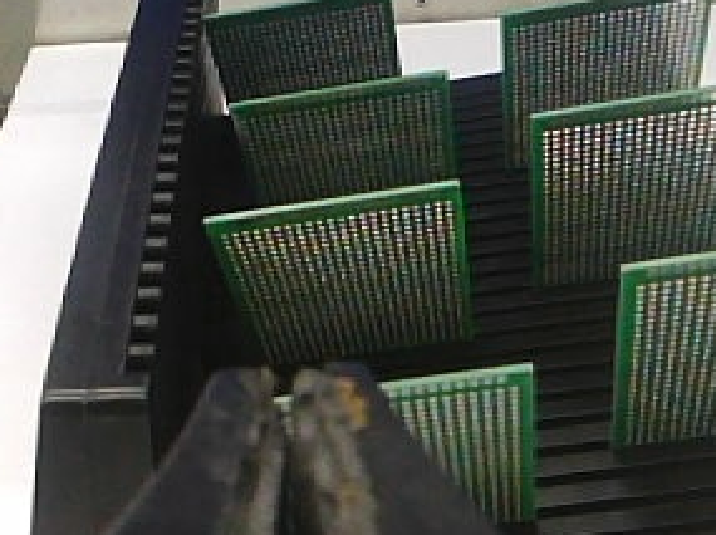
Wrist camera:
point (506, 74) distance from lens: 37.3 cm
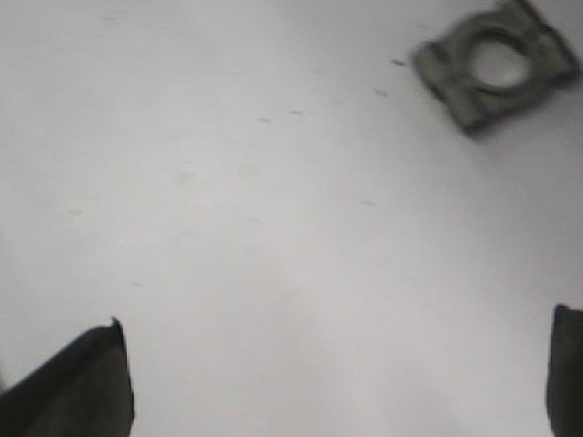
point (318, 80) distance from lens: 27.5 cm
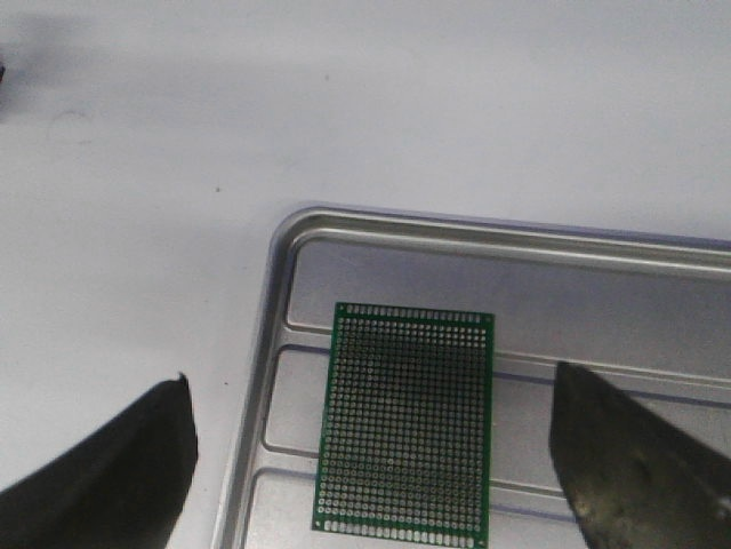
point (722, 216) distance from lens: 21.9 cm
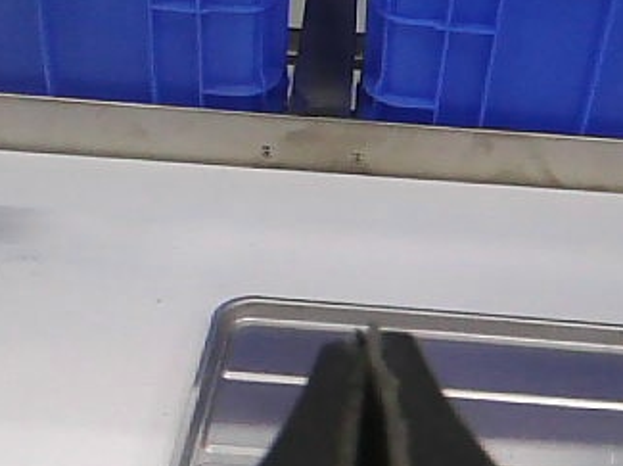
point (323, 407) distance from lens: 9.6 cm
